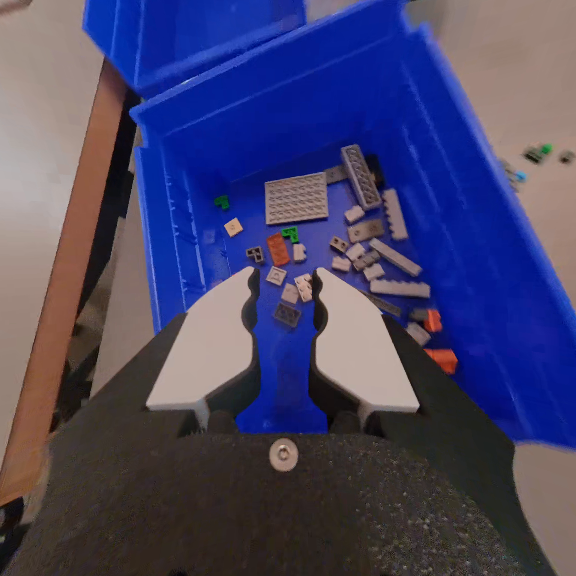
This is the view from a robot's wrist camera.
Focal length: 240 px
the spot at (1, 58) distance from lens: 323 millimeters
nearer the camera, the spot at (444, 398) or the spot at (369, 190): the spot at (444, 398)
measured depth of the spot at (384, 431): 58 millimeters
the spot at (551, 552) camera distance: 171 millimeters
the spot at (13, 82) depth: 308 millimeters
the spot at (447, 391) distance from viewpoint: 66 millimeters
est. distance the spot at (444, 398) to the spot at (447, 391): 3 millimeters
